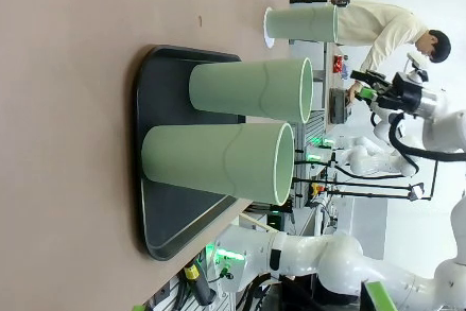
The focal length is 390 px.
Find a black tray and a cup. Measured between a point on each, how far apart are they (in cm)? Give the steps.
Black tray: at (174, 212), depth ≈ 50.0 cm
Cup: at (273, 89), depth ≈ 44.6 cm
Difference in the image plane ≈ 20.0 cm
Depth difference = 50.0 − 44.6 = 5.4 cm
Total distance = √(difference in the image plane² + depth difference²) = √(20.0² + 5.4²) = 20.7 cm
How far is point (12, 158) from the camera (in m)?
0.232
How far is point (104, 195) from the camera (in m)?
0.348
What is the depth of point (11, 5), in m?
0.210
